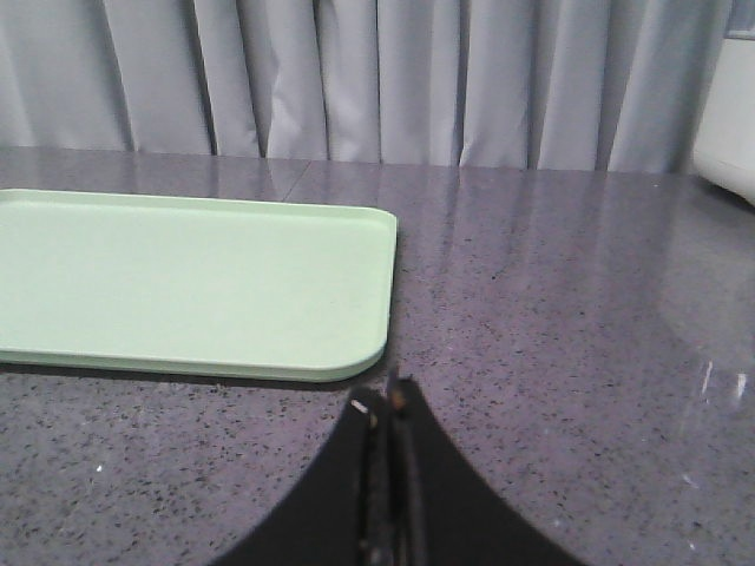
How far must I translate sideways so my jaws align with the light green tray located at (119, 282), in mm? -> 173 millimeters to the left
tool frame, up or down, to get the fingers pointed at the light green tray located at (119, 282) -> down
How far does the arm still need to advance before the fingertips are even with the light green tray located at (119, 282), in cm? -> roughly 26.0 centimeters
